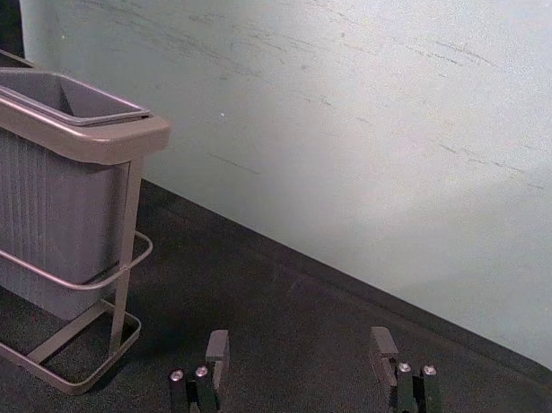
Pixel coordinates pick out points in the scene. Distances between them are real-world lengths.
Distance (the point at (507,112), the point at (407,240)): 0.28 metres
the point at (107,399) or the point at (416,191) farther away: The point at (416,191)
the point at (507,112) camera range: 0.57 metres
